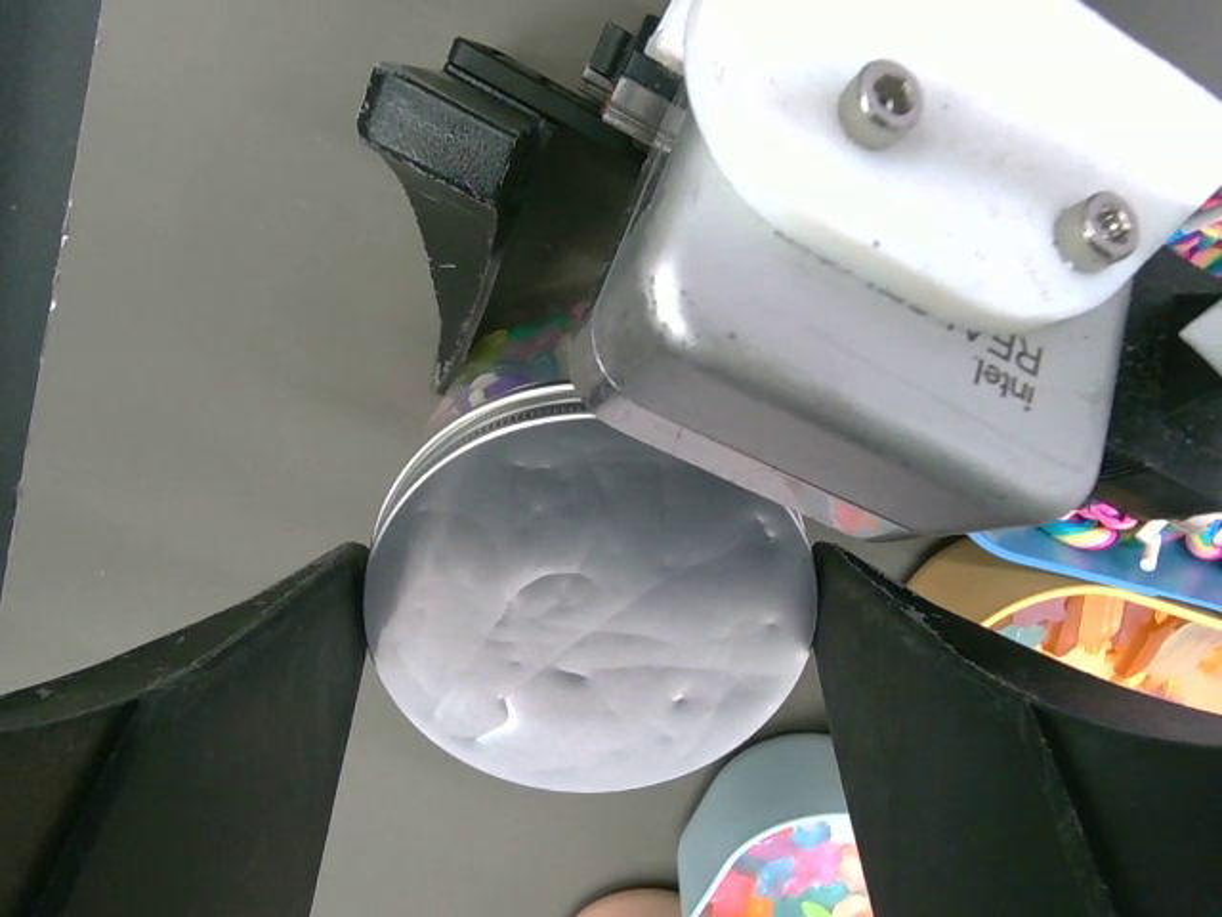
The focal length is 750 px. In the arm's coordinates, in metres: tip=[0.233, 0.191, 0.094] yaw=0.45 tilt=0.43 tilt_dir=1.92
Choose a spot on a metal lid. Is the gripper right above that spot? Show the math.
Metal lid: at (592, 610)
Where the gripper would land: (592, 566)
Error right in the image ≈ -0.001 m
Error up in the image ≈ 0.000 m
Image right, in the arm's axes = (cos(yaw), sin(yaw)) = (cos(0.45), sin(0.45)) = (0.900, 0.435)
Image up, in the arm's axes = (-sin(yaw), cos(yaw)) = (-0.435, 0.900)
Move = error right × image right + error up × image up = -0.001 × (0.900, 0.435) + 0.000 × (-0.435, 0.900) = (-0.001, 0.000) m
Goal = tip + move = (0.233, 0.191) + (-0.001, 0.000) = (0.232, 0.191) m
Distance to move = √((-0.001)² + 0.000²) = 0.001 m
Lined up (within 0.02 m)? 0.001 < 0.02, so yes
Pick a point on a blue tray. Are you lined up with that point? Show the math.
Blue tray: at (1190, 581)
Where the gripper would land: (592, 566)
Error right in the image ≈ 0.176 m
Error up in the image ≈ -0.038 m
Image right, in the arm's axes = (cos(yaw), sin(yaw)) = (cos(0.45), sin(0.45)) = (0.900, 0.435)
Image up, in the arm's axes = (-sin(yaw), cos(yaw)) = (-0.435, 0.900)
Move = error right × image right + error up × image up = 0.176 × (0.900, 0.435) + (-0.038) × (-0.435, 0.900) = (0.175, 0.042) m
Goal = tip + move = (0.233, 0.191) + (0.175, 0.042) = (0.408, 0.233) m
Distance to move = √(0.175² + 0.042²) = 0.180 m
Lined up (within 0.02 m)? 0.180 ≥ 0.02, so no
